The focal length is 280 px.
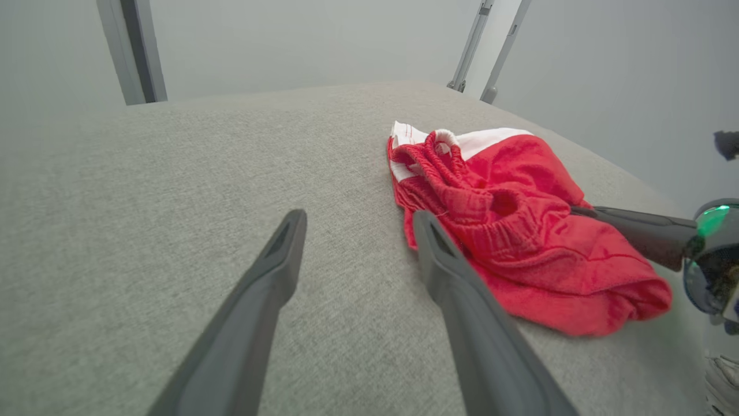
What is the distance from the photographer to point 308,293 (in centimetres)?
13.3

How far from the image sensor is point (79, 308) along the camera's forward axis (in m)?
0.108

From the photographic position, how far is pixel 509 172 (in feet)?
0.711

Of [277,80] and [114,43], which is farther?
[277,80]

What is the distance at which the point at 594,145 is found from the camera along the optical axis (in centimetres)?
84.6

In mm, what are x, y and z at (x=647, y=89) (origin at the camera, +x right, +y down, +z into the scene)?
(745, -294, 716)

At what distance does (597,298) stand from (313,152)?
20.4 cm

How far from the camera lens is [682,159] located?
2.327ft

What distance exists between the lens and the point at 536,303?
0.153 m

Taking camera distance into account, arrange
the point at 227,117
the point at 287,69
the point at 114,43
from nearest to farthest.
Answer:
1. the point at 227,117
2. the point at 114,43
3. the point at 287,69

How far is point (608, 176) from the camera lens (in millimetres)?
325

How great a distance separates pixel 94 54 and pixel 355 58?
1.794ft

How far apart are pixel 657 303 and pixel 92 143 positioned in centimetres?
35.8

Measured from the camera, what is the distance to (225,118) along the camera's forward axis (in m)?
0.236

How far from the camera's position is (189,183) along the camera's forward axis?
171 mm

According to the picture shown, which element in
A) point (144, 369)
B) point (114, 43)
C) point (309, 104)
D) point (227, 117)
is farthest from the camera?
point (114, 43)

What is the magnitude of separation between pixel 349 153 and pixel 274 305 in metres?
0.165

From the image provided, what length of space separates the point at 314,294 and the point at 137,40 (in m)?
0.590

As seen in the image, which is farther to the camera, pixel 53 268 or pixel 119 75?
pixel 119 75

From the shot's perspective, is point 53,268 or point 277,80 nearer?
point 53,268

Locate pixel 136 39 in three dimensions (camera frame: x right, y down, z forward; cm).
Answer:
(-39.6, -27.4, 46.4)

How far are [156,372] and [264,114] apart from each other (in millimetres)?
208

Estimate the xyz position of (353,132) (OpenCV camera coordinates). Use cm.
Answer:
(-1.4, -6.1, 25.6)
